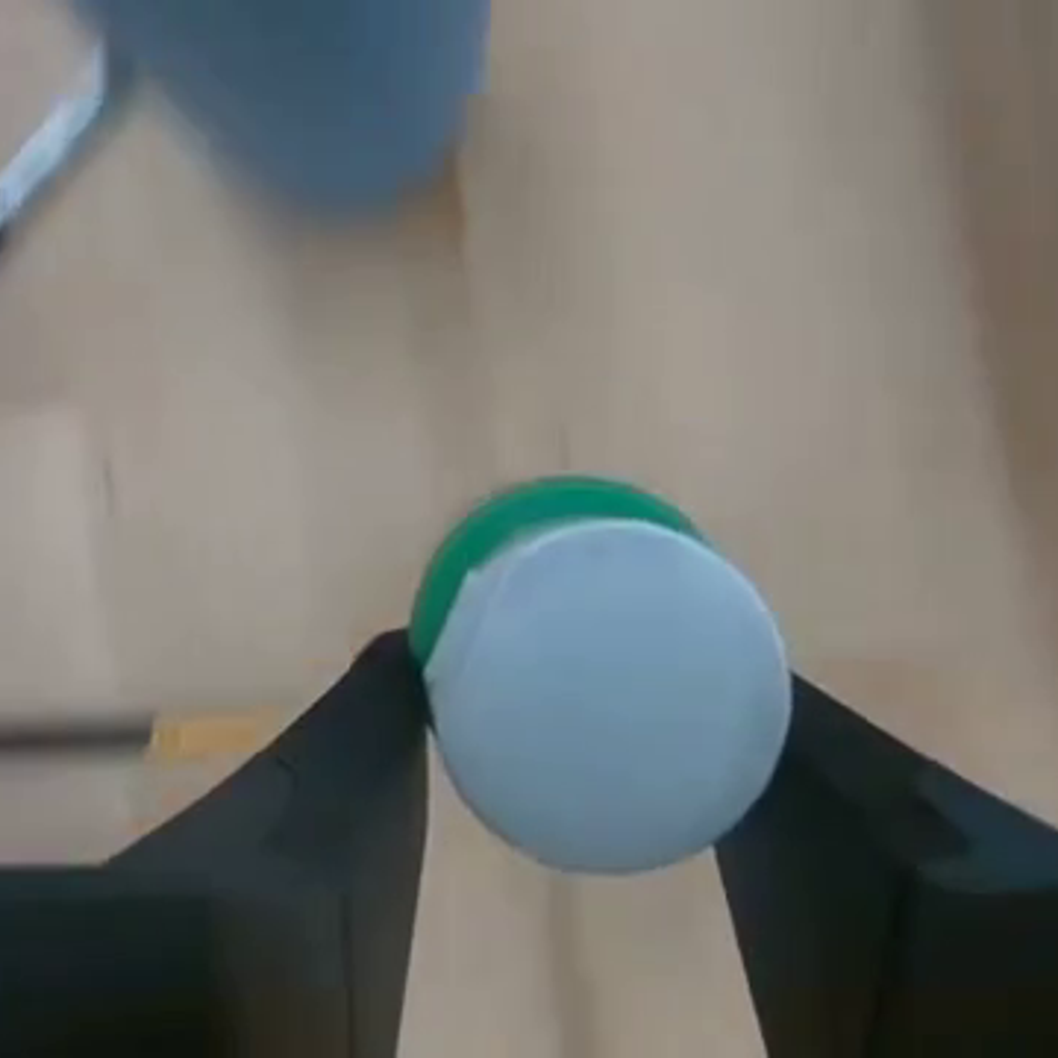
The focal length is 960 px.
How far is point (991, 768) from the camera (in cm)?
20.8
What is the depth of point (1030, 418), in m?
0.212
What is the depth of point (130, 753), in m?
0.209
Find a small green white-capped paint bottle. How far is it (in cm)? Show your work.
Pixel: (598, 645)
Edges: (468, 802), (717, 553)
Size in the image = sqrt((717 - 468)^2 + (802 - 553)^2) = 352 px
Physical size ≈ 2.8 cm
Distance = focal length * physical size / size in the image = 960 * 2.8 / 352 = 7.6 cm
